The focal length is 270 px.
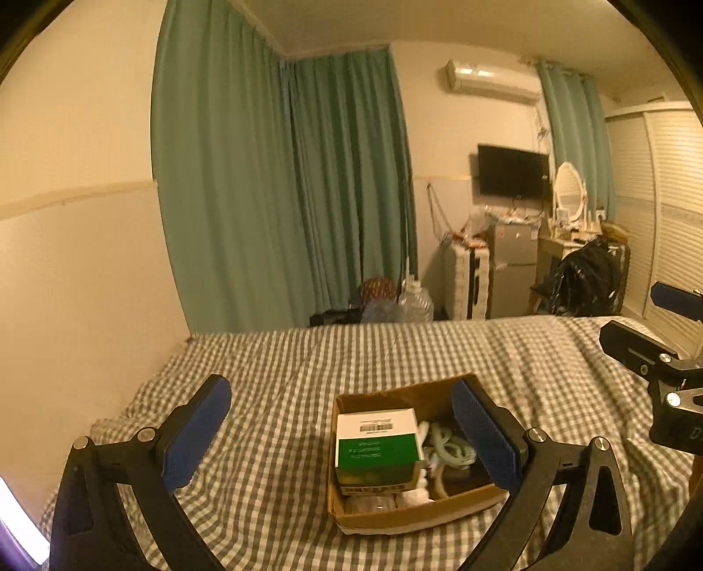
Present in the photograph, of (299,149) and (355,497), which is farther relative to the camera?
(299,149)

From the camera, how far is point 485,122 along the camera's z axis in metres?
1.631

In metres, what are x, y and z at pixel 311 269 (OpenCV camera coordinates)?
(-0.255, -0.263, 2.358)

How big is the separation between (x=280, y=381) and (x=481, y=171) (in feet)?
6.914

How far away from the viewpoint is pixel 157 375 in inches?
20.85

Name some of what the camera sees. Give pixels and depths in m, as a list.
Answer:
- checked bedspread (281, 395): 0.504 m

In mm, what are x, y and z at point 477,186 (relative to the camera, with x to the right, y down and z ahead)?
(1109, -915, 1850)

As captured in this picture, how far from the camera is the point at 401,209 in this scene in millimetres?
2150

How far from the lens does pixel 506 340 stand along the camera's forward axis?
530 millimetres

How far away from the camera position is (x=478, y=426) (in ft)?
0.254

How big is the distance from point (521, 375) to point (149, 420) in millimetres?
733

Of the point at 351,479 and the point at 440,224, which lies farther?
the point at 440,224

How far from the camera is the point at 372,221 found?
2.244 m

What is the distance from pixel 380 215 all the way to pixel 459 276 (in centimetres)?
88.7

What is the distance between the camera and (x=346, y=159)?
6.678 feet

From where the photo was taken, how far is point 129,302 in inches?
20.28

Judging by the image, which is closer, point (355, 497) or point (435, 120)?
point (355, 497)

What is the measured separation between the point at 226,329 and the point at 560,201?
8.684 feet
